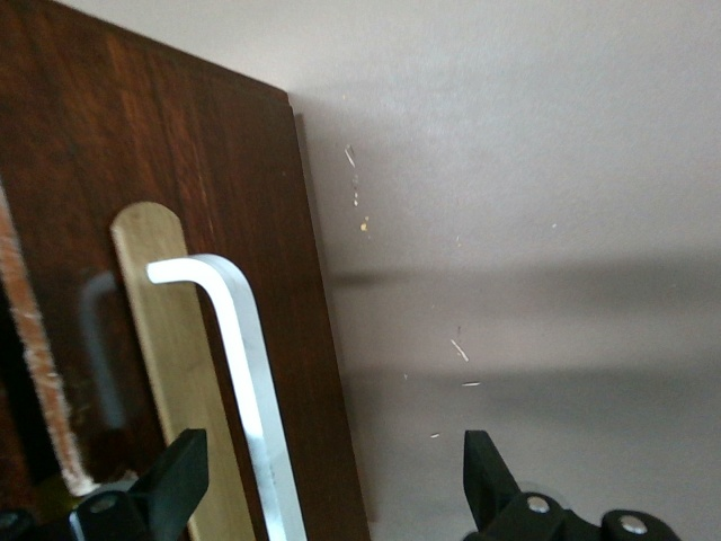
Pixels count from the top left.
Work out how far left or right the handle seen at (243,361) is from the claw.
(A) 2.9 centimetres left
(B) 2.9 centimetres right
(A) 2.9 centimetres left
